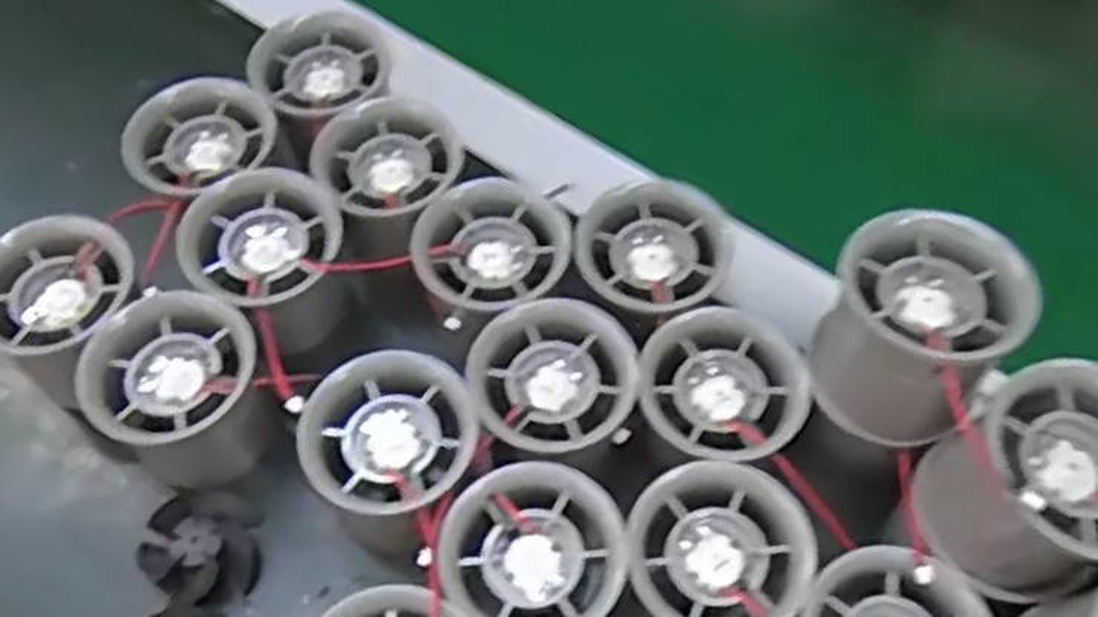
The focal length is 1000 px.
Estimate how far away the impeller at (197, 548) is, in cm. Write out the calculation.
Edges: (136, 553), (260, 554)
Physical size ≈ 4.4 cm
Size in pixels = √((260 − 136)² + (554 − 553)²) = 124 px
Distance from the camera = focal length × physical size ÷ size in pixels = 1000 × 4.4 ÷ 124 = 35.5 cm
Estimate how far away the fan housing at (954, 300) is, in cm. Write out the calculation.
Edges: (915, 208), (915, 447)
Physical size ≈ 7.5 cm
Size in pixels = 447 − 208 = 239 px
Distance from the camera = focal length × physical size ÷ size in pixels = 1000 × 7.5 ÷ 239 = 31.4 cm
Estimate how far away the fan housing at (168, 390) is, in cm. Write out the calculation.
Edges: (75, 395), (272, 395)
Physical size ≈ 7.1 cm
Size in pixels = 272 − 75 = 197 px
Distance from the camera = focal length × physical size ÷ size in pixels = 1000 × 7.1 ÷ 197 = 36.0 cm
